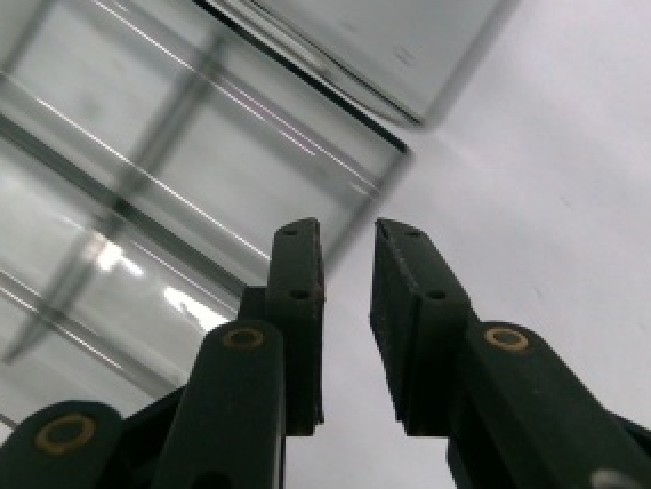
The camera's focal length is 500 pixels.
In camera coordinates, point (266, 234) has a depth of 0.17 m.
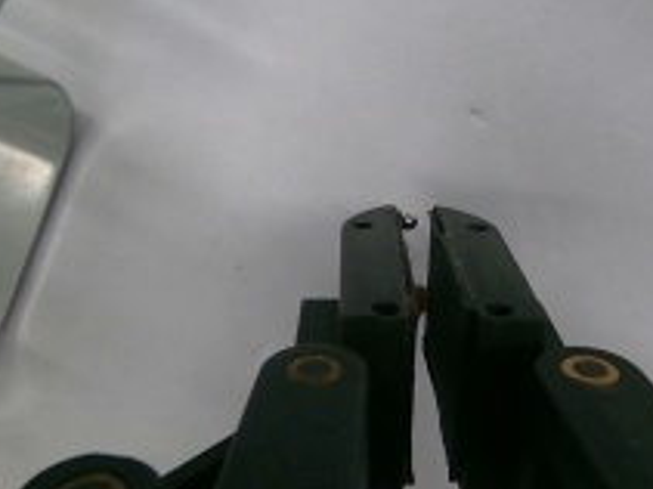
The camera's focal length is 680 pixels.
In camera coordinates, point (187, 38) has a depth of 0.11 m.
